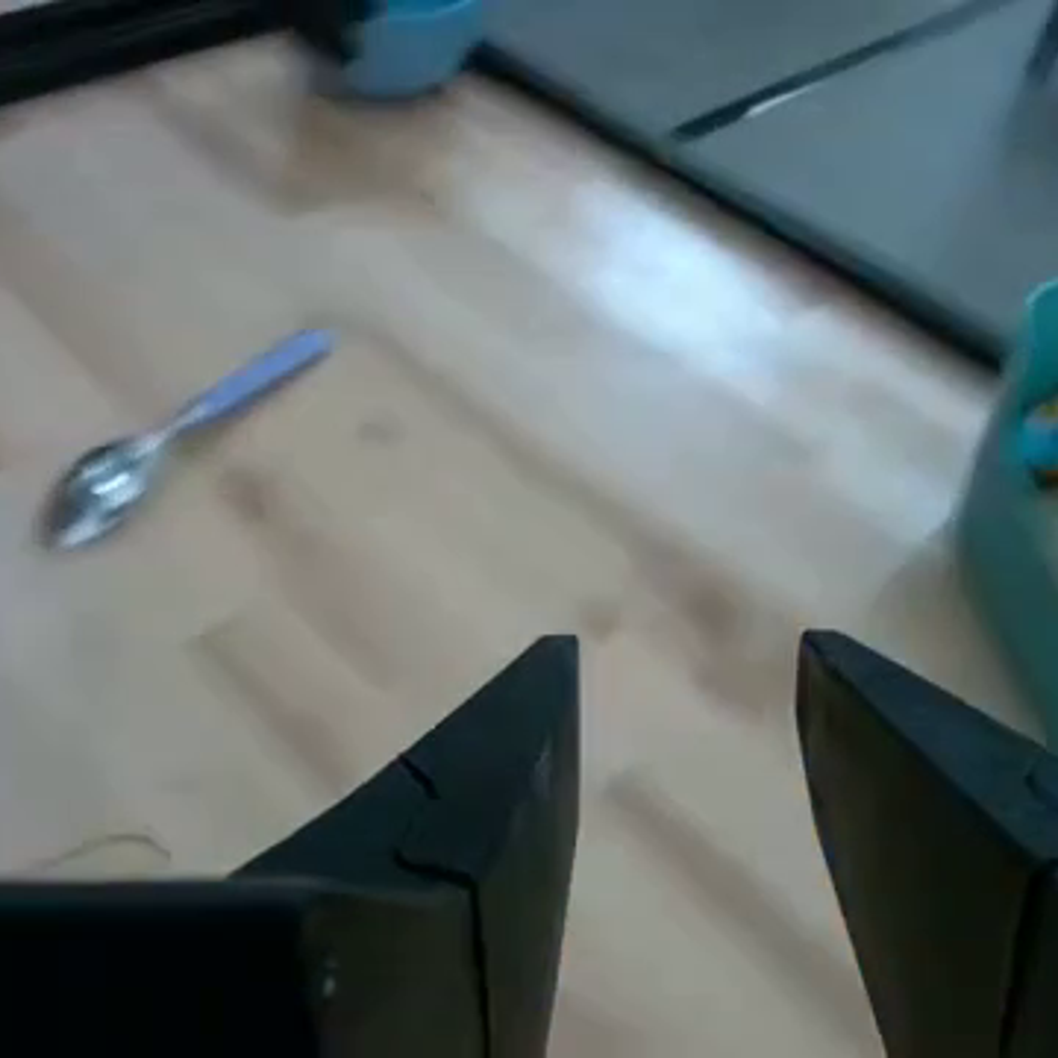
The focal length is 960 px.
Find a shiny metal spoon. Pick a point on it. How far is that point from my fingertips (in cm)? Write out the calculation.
Where the fingertips would meet: at (708, 691), depth ~ 10.9 cm
Shiny metal spoon: at (104, 486), depth ~ 41.1 cm
Forward = object depth - fingertip depth = 41.1 - 10.9 = 30.2 cm
Right of the fingertips ~ -23.0 cm
Down from the fingertips ~ -3.6 cm
Total distance = sqrt(forward**2 + right**2 + down**2) = sqrt(30.2**2 + (-23.0)**2 + (-3.6)**2) = 38.1 cm
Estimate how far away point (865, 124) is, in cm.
188.8
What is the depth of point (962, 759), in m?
0.077
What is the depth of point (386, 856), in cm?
6.1
